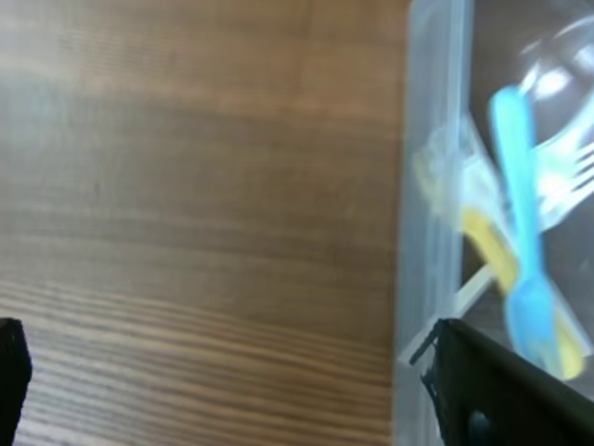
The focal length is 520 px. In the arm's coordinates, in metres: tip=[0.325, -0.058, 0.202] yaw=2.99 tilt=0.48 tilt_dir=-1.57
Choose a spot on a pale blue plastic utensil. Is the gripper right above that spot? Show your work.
Pale blue plastic utensil: at (531, 300)
Spot straight below the gripper: (258, 225)
Offset right in the picture ≈ 0.155 m
Offset up in the picture ≈ -0.039 m
Picture right, in the arm's axes = (cos(yaw), sin(yaw)) = (cos(2.99), sin(2.99)) = (-0.989, 0.151)
Picture up, in the arm's axes = (-sin(yaw), cos(yaw)) = (-0.151, -0.989)
Move = offset right · picture right + offset up · picture up = 0.155 · (-0.989, 0.151) + (-0.039) · (-0.151, -0.989) = (-0.147, 0.062) m
Target = tip + move = (0.325, -0.058) + (-0.147, 0.062) = (0.178, 0.004) m
Length of the move = √((-0.147)² + 0.062²) = 0.160 m
Lined up (within 0.02 m)? 0.160 ≥ 0.02, so no
